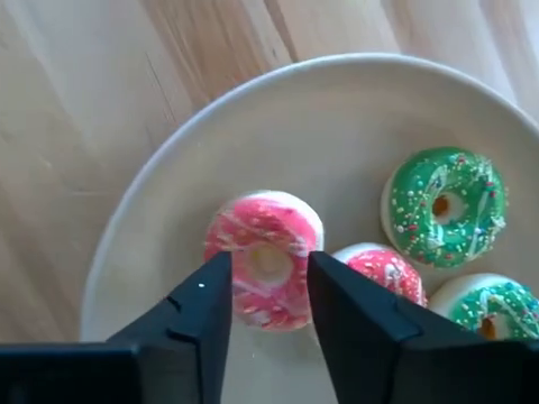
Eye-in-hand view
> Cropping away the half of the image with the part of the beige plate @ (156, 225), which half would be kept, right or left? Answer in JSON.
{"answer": "right"}
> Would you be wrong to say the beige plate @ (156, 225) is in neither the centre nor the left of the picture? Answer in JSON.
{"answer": "yes"}
